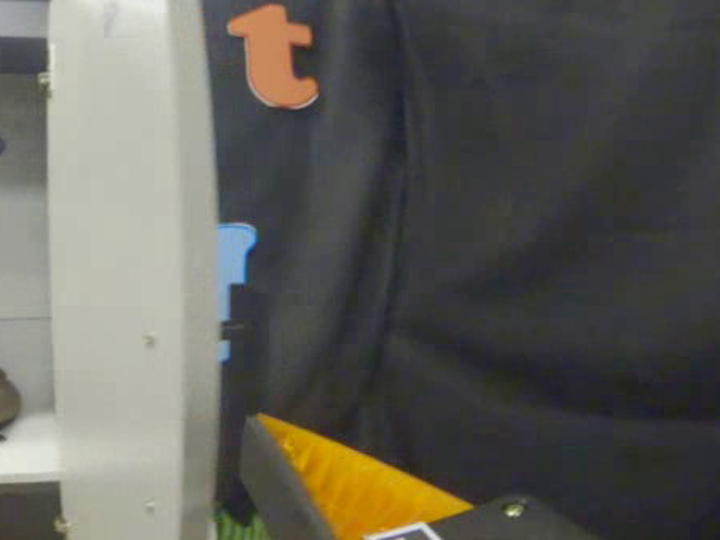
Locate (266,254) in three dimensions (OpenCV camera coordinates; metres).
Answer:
(-0.201, -0.039, 1.116)

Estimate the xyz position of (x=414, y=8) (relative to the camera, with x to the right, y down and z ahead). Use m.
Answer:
(0.201, -0.700, 1.150)

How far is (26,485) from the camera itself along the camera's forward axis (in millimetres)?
427

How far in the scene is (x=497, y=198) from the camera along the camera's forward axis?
1027mm

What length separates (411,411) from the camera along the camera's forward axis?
3.752 feet

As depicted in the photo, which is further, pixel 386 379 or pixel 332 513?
pixel 386 379

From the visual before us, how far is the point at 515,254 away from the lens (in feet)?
3.267

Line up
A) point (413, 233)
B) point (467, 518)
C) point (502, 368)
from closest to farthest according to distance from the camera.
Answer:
1. point (467, 518)
2. point (502, 368)
3. point (413, 233)

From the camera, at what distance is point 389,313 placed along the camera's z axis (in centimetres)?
122.9

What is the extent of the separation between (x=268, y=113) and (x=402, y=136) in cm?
32.7

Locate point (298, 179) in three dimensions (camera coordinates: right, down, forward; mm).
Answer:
(-131, -228, 1142)

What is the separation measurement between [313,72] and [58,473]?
1062mm

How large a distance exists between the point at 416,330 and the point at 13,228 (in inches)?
33.57

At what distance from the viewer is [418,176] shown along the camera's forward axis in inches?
46.57

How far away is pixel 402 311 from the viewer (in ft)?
3.956

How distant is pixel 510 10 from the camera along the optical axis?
954 millimetres

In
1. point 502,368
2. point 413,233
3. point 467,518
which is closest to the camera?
point 467,518

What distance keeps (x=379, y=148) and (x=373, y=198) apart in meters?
0.128

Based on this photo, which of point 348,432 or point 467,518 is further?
point 348,432

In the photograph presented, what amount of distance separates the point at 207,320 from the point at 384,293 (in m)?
1.061

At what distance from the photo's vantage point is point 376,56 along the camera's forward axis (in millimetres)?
1192

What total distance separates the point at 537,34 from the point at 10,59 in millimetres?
959
